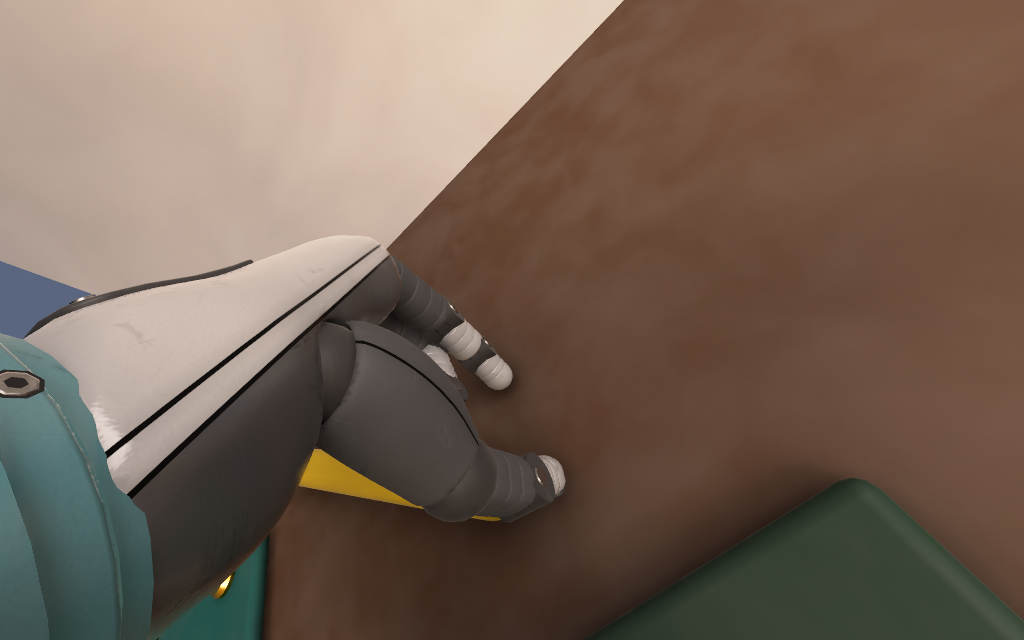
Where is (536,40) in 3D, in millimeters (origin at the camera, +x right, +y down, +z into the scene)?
(60, -679, 968)

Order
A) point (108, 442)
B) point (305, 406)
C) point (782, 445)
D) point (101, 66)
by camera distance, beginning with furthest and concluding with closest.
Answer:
point (101, 66)
point (782, 445)
point (305, 406)
point (108, 442)

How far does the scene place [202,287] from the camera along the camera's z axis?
2.63 inches

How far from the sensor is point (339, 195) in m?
1.03

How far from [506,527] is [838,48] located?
0.24 m

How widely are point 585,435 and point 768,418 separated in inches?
2.51

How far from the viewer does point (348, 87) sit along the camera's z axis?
2.928ft

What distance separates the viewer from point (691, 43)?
0.23 meters

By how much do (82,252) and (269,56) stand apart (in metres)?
0.63

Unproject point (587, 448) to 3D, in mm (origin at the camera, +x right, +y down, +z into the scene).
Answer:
(30, 51, 157)

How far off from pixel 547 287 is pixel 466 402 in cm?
7.4

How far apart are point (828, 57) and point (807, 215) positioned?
81 millimetres

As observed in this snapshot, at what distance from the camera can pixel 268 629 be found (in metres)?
0.22

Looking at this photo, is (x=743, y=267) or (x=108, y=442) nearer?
(x=108, y=442)

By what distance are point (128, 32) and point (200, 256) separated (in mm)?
467

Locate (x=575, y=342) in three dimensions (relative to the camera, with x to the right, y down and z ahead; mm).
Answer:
(29, 10, 183)

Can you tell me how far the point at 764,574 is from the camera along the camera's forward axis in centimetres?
9.9

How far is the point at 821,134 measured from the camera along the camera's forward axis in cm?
15.6

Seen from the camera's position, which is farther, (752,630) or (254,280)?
(752,630)

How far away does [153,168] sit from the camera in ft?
2.82

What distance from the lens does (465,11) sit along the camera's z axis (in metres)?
0.88

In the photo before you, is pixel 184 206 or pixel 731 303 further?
pixel 184 206

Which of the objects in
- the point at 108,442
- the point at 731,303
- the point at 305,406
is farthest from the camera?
the point at 731,303
